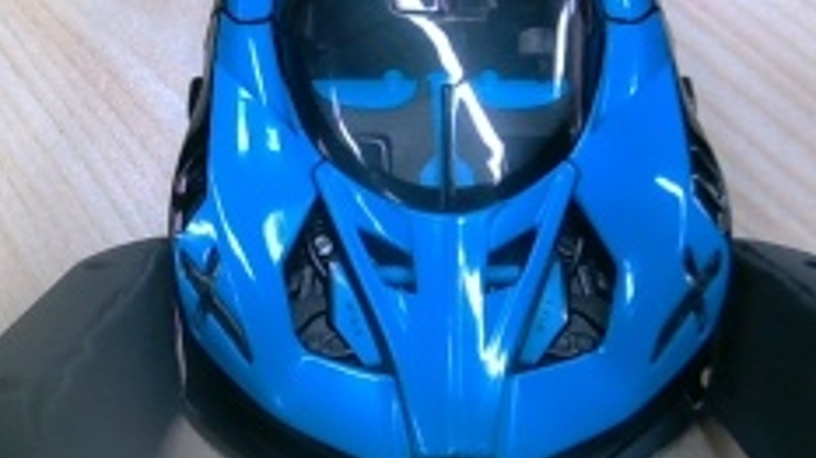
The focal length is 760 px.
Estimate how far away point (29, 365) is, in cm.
6.4
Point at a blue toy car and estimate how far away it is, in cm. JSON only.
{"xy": [450, 197], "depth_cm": 7.9}
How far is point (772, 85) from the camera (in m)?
0.131
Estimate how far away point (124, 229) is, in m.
0.118
